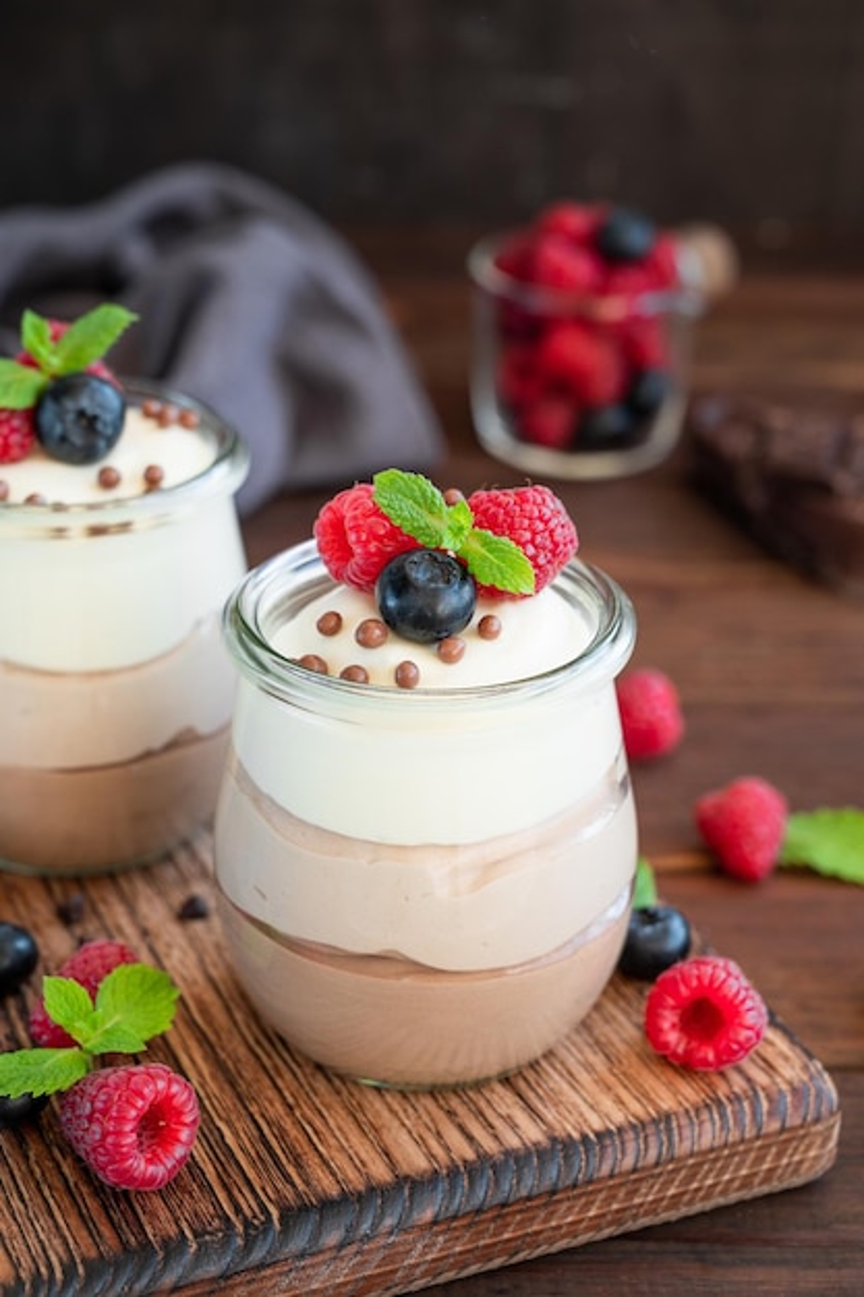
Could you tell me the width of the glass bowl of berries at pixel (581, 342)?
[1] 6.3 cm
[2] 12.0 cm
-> 1
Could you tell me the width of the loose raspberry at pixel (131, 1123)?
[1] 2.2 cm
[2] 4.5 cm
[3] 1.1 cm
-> 1
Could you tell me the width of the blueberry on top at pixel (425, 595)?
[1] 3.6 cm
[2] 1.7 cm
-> 2
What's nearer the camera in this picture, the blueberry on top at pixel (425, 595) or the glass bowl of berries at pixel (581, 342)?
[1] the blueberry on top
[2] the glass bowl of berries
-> 1
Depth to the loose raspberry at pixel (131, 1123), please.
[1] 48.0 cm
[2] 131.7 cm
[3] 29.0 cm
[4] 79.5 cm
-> 1
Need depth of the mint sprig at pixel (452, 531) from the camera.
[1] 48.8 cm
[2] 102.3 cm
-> 1
